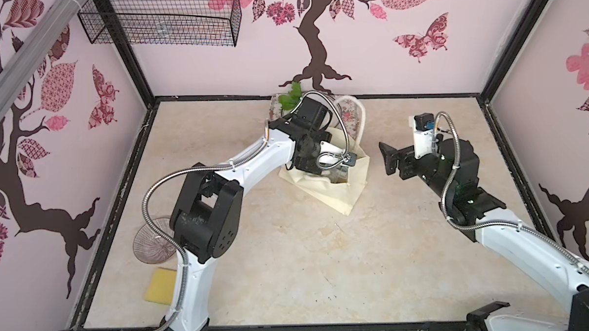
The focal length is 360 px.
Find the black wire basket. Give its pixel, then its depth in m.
(179, 6), 1.084 m
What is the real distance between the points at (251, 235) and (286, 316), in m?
0.218
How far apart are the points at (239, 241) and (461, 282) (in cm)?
54.9
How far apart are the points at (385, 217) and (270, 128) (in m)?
0.447
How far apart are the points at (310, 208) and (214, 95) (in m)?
0.570
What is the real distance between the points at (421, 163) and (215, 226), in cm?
42.8
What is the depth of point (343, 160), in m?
0.816
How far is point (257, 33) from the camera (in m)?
1.105
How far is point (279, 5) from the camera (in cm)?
102.1
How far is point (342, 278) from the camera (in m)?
0.854
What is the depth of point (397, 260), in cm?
88.0
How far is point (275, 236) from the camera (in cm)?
92.6
